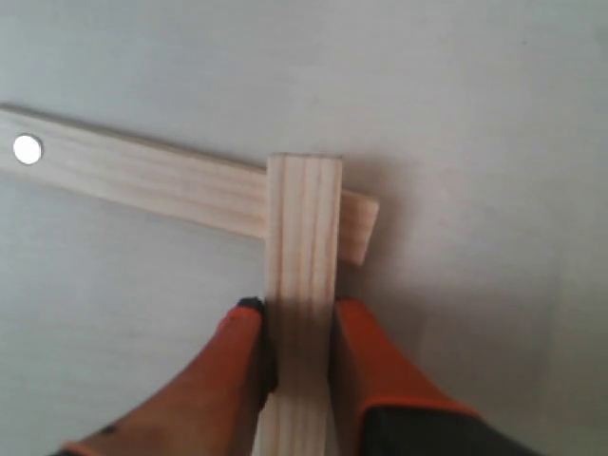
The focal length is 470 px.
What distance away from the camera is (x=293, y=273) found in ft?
0.36

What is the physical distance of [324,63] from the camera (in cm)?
12.6

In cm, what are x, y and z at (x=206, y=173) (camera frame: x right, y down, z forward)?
(-2.5, -0.9, 12.0)

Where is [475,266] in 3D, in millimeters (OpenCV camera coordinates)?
(48, 16, 130)

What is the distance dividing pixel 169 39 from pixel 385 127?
63mm

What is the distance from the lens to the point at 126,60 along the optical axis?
0.13 m

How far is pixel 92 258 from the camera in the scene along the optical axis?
0.14 metres

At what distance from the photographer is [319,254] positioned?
109 mm

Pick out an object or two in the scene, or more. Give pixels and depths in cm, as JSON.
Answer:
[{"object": "dotted stick", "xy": [143, 175], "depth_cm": 12.0}, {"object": "plain stick", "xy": [302, 238], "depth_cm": 10.9}]

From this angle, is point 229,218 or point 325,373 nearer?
point 325,373

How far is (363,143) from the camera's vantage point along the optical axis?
12.8cm

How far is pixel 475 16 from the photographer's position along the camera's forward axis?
123mm

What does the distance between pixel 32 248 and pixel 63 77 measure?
0.05 meters

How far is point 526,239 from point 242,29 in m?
0.10

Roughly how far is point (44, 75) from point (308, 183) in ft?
0.27

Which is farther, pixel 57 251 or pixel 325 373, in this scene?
pixel 57 251

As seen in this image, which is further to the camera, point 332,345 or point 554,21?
point 554,21

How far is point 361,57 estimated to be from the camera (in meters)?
0.12
